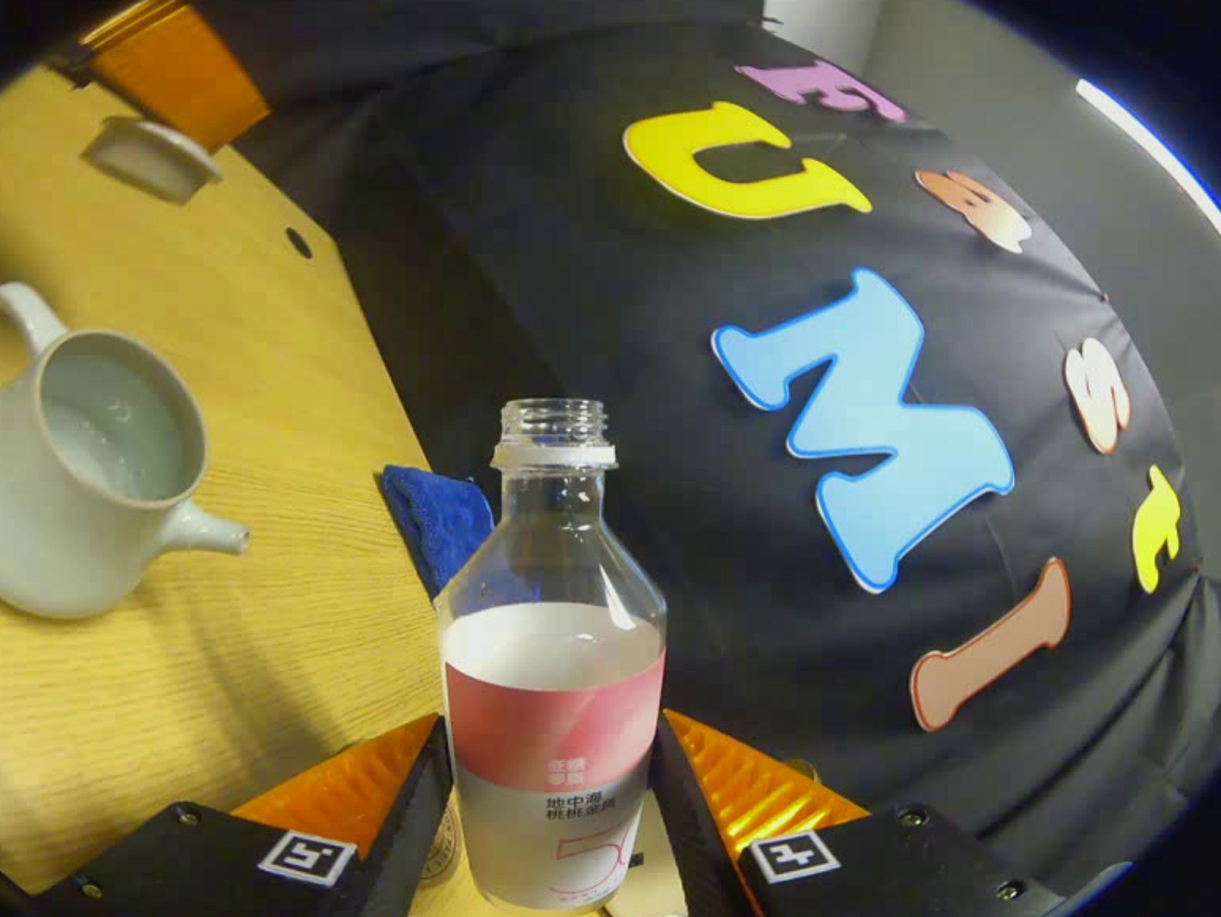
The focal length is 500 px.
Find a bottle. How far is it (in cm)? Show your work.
Pixel: (548, 602)
Opposite edges: (444, 661), (663, 653)
Size in the image = sqrt((663 - 444)^2 + (661 - 653)^2) = 219 px
True size ≈ 5.0 cm
Depth = focal length * true size / size in the image = 500 * 5.0 / 219 = 11.4 cm
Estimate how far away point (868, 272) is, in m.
0.455
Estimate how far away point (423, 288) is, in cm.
54.4
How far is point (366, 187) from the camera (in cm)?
52.0
